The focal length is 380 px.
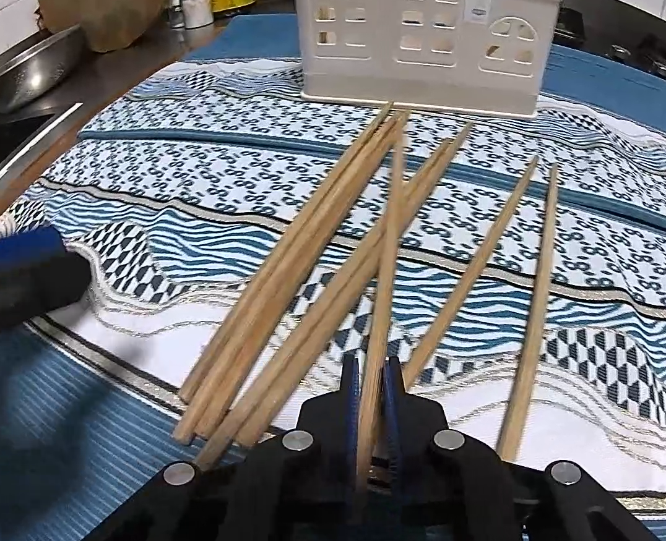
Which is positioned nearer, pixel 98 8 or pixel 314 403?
pixel 314 403

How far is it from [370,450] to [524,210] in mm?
151

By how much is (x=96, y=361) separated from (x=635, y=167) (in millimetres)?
363

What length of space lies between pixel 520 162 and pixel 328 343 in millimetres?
169

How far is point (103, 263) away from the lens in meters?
0.184

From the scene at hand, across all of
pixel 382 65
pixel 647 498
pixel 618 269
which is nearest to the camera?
pixel 647 498

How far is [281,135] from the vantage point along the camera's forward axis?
245 millimetres

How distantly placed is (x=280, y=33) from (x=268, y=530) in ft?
1.656

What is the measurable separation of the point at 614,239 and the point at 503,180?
0.251 ft

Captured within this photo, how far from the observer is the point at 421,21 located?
214 mm

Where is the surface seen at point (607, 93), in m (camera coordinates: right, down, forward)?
(0.290, -0.194, 0.298)

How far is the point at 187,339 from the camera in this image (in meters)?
0.153

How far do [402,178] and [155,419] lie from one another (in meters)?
0.173

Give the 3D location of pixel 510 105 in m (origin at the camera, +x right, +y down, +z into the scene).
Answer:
(0.135, -0.129, 0.252)

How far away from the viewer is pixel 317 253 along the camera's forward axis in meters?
0.176

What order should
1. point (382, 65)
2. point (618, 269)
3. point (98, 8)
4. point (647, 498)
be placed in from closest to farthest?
point (647, 498) < point (618, 269) < point (382, 65) < point (98, 8)

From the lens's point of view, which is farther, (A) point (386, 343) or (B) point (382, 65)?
(B) point (382, 65)

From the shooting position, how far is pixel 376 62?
0.247m

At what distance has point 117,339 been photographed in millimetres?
154

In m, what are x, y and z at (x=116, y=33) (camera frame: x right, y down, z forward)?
(-0.455, -0.479, 0.576)

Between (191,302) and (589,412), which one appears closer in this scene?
(589,412)

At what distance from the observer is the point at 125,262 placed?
18.6 cm

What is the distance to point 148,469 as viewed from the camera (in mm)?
117
